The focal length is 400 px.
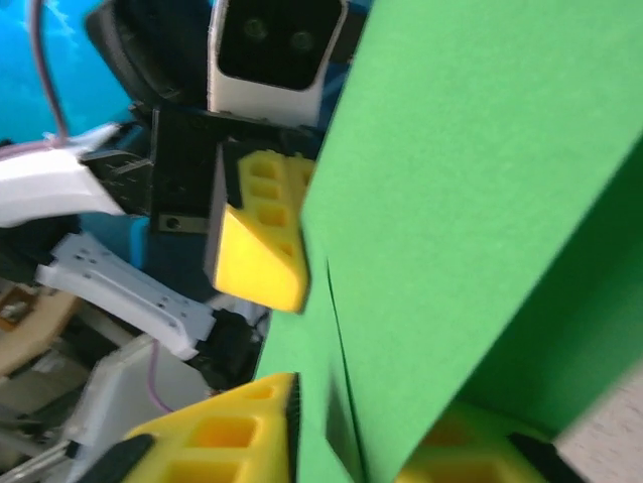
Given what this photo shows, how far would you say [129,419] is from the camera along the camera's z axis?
74.6 centimetres

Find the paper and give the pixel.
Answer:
(473, 182)

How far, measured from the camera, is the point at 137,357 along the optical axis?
900mm

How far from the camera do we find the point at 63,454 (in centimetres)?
76.3

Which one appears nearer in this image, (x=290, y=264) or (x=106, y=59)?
(x=290, y=264)

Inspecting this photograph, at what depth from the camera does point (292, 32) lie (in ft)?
0.491

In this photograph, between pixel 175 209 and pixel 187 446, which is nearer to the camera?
pixel 187 446

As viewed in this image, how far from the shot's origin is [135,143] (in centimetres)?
27.4

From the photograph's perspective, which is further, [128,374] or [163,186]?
[128,374]

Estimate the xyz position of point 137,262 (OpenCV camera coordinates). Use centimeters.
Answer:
(-36.6, 4.2, 78.2)

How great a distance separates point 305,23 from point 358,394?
133 millimetres

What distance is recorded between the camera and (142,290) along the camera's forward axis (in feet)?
1.528

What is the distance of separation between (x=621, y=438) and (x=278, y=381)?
0.371 meters

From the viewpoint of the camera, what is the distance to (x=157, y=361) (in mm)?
811

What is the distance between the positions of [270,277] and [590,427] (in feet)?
1.170

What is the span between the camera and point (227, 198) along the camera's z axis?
13.1cm

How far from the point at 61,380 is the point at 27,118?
1543mm

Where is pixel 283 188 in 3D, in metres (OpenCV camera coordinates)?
(-0.014, -0.019, 0.143)
